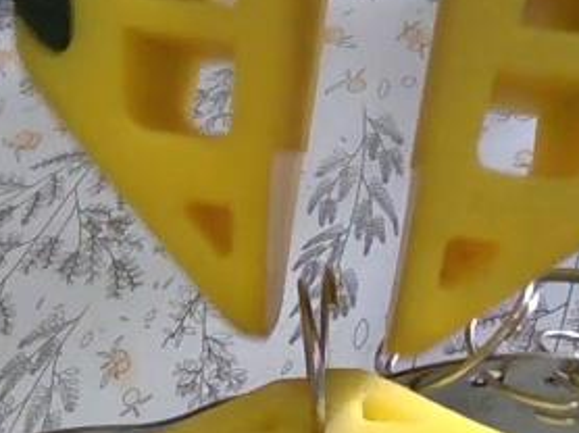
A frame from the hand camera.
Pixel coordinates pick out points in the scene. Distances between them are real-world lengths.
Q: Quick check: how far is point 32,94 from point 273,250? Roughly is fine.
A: 33 cm
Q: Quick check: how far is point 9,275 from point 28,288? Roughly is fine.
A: 1 cm
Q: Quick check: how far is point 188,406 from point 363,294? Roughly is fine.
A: 7 cm
